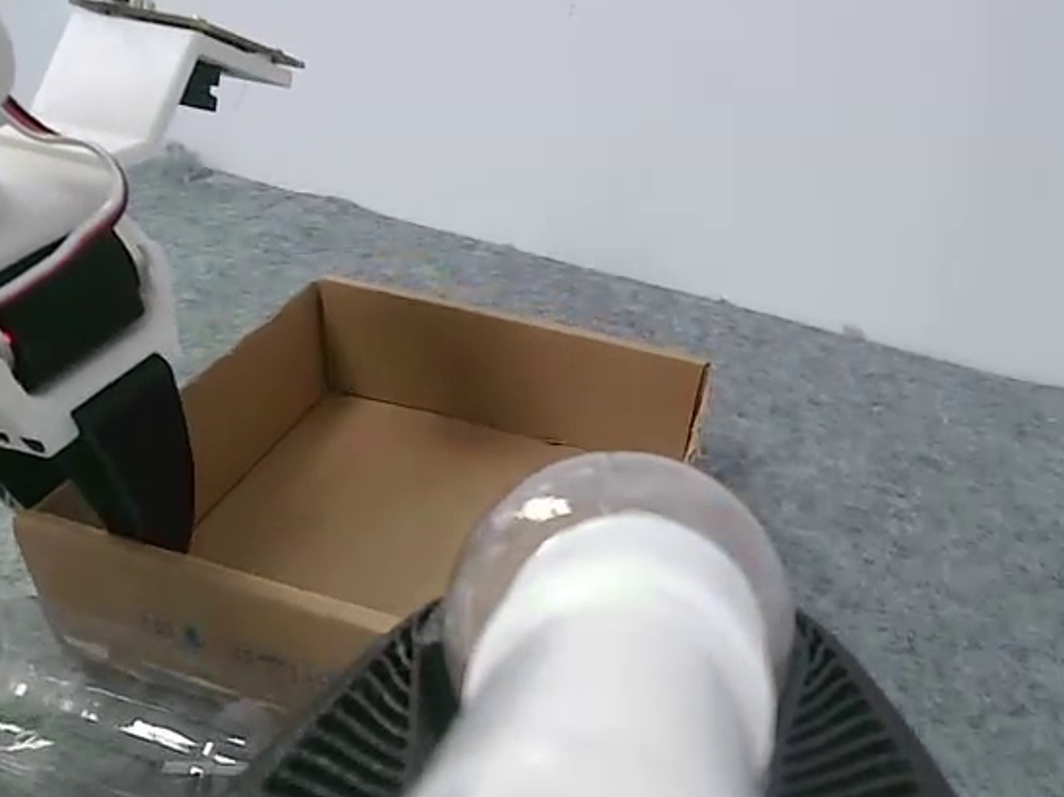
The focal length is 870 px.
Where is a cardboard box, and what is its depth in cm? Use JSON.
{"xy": [364, 426], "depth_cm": 36.7}
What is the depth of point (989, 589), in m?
0.306
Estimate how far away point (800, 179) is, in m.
0.443
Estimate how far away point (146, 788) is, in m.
0.228
